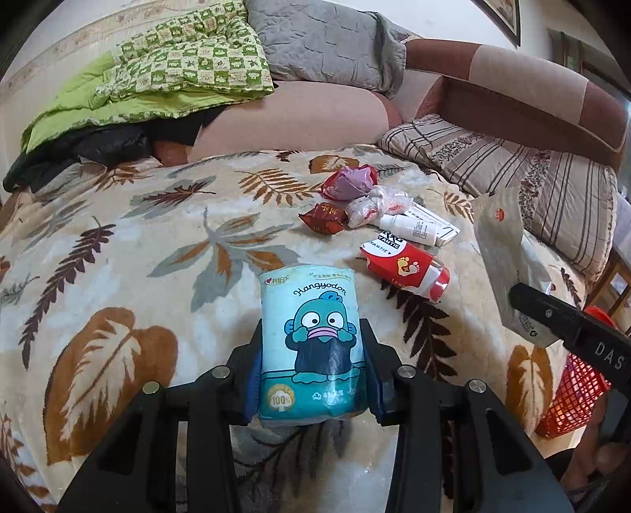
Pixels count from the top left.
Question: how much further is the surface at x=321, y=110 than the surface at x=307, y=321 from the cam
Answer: The distance from the camera to the surface at x=321, y=110 exceeds that to the surface at x=307, y=321 by 489 mm.

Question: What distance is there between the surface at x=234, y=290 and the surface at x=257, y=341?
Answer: Straight-line distance, the surface at x=234, y=290 to the surface at x=257, y=341: 114 mm.

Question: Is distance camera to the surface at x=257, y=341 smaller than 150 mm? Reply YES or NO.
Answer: YES

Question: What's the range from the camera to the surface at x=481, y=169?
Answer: From the look of it, the surface at x=481, y=169 is 488 mm from the camera.

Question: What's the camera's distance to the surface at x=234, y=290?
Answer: The estimated depth of the surface at x=234, y=290 from the camera is 201 mm.

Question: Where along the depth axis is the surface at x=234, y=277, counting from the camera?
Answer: The surface at x=234, y=277 is at a depth of 213 mm.

